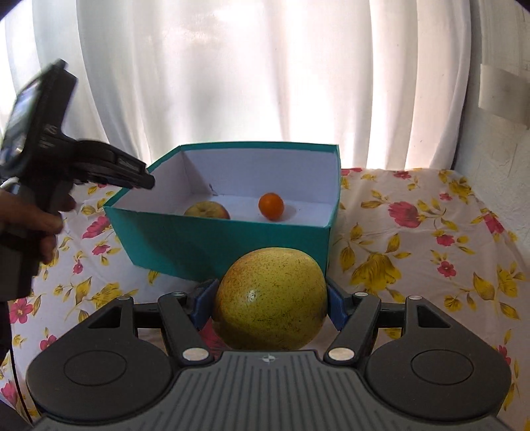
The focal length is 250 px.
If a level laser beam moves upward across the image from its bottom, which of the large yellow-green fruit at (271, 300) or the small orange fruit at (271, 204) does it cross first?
The large yellow-green fruit
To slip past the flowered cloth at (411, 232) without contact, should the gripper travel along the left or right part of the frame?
Left
